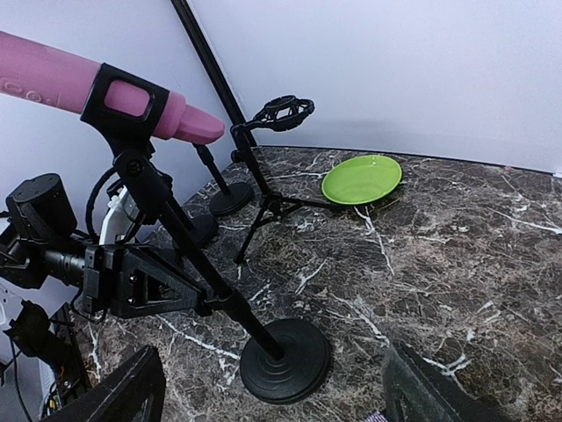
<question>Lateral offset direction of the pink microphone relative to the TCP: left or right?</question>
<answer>left</answer>
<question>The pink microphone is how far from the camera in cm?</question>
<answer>11.6</answer>
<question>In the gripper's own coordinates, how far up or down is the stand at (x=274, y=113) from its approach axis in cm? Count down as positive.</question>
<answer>-3.0</answer>
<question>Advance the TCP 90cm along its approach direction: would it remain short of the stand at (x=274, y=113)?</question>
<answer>no</answer>
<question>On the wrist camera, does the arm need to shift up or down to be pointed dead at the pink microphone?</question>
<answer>up</answer>
